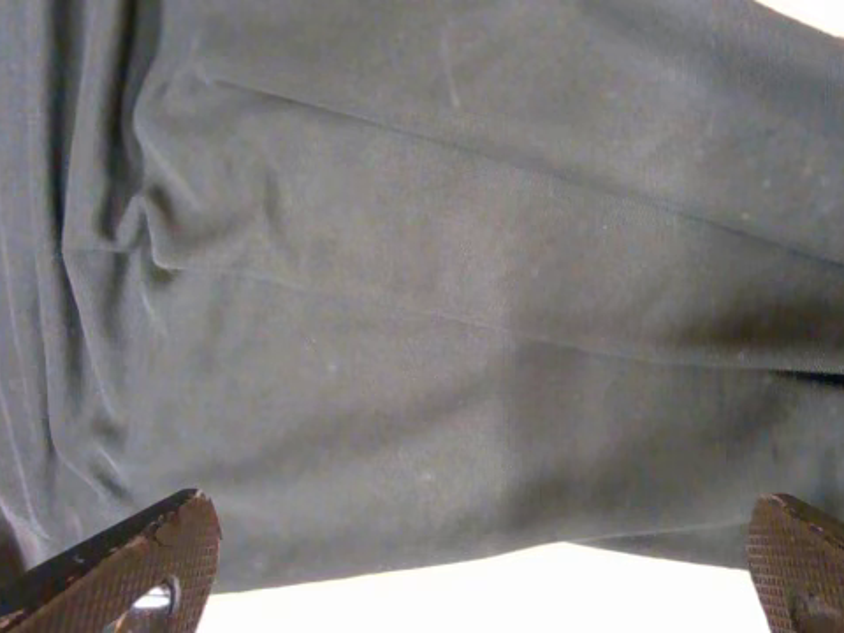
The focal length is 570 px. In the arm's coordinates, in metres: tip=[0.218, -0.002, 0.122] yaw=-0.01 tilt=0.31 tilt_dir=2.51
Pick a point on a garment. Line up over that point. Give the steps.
Garment: pixel (473, 278)
Going straight down, the gripper lands at: (571, 321)
Gap right in the picture: about -0.039 m
Gap up in the picture: about 0.015 m
Picture right, in the arm's axes = (cos(yaw), sin(yaw)) = (cos(-0.01), sin(-0.01)) = (1.000, -0.010)
Picture up, in the arm's axes = (-sin(yaw), cos(yaw)) = (0.010, 1.000)
Move = gap right * picture right + gap up * picture up = -0.039 * (1.000, -0.010) + 0.015 * (0.010, 1.000) = (-0.039, 0.015) m
New position = tip + move = (0.218, -0.002) + (-0.039, 0.015) = (0.179, 0.013) m
Length of the move = sqrt((-0.039)^2 + 0.015^2) = 0.042 m
Lined up before the move (within 0.02 m)? 0.042 >= 0.02, so no
